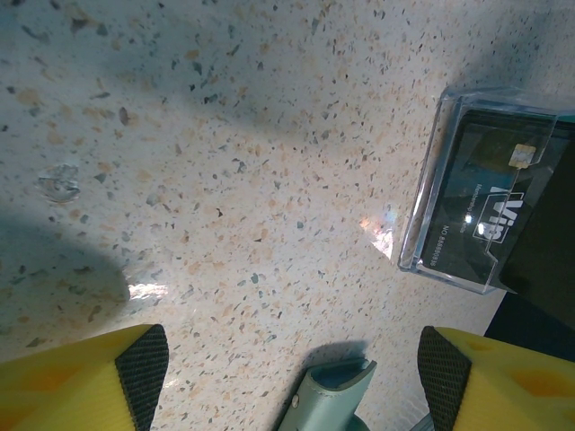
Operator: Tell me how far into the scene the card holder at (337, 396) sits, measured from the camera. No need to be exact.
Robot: 18 centimetres
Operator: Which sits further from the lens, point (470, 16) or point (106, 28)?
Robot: point (470, 16)
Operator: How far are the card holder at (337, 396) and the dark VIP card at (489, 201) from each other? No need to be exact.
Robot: 13 centimetres
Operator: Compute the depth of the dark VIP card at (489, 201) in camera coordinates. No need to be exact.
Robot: 18 centimetres
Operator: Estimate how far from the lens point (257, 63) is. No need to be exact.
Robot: 10 centimetres
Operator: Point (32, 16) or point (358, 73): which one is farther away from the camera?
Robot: point (358, 73)
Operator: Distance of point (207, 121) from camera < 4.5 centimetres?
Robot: no
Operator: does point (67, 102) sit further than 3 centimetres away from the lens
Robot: yes
